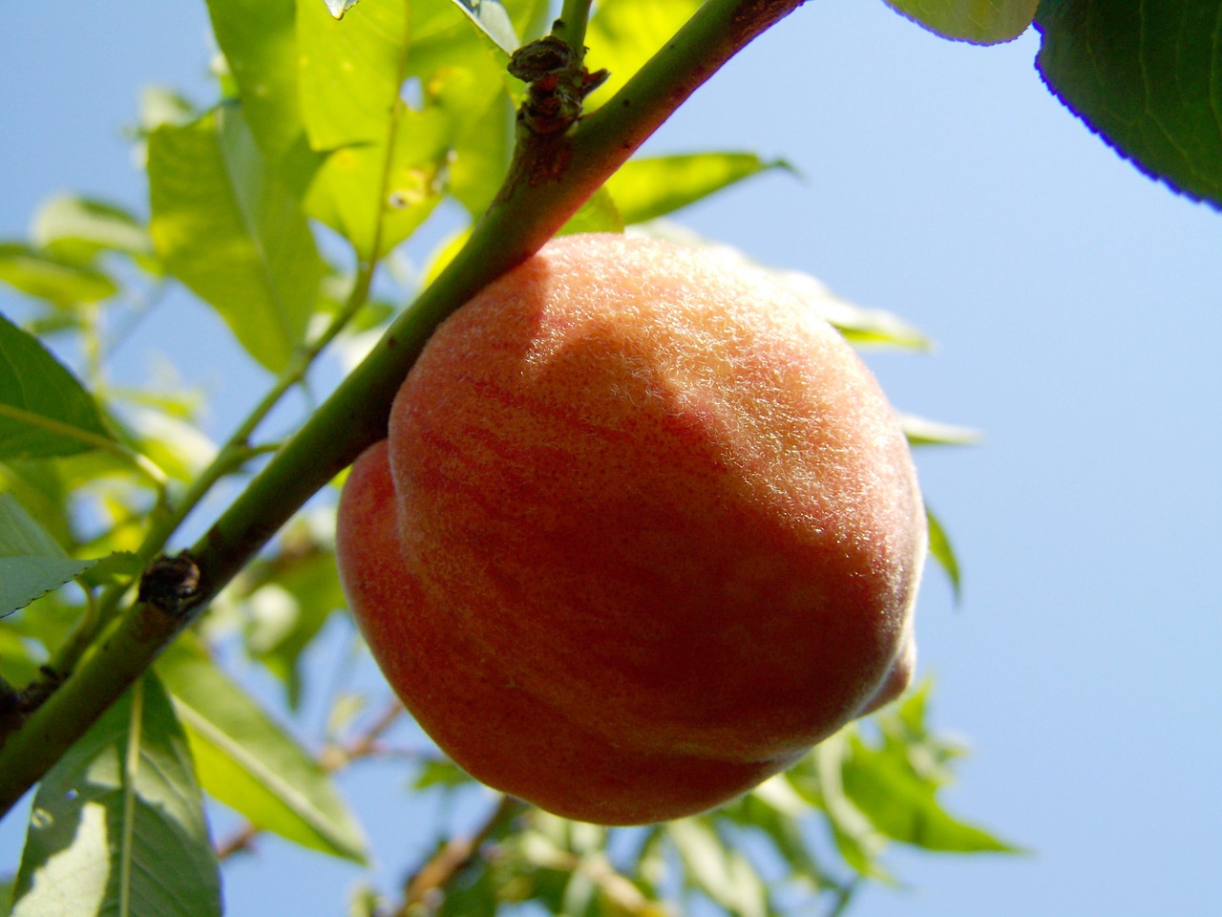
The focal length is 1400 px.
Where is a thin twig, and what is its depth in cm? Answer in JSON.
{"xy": [328, 764], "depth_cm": 33.5}
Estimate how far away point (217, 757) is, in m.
0.228
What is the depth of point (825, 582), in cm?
15.7
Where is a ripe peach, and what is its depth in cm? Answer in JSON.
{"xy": [637, 533], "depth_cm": 15.4}
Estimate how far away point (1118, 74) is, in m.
0.159
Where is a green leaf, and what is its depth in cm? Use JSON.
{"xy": [232, 234], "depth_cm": 23.2}
